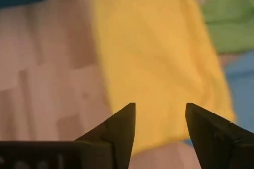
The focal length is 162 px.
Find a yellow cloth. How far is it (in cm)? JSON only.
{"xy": [153, 65], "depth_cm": 28.5}
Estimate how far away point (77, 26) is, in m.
0.297
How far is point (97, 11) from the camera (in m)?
0.306
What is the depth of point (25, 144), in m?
0.035
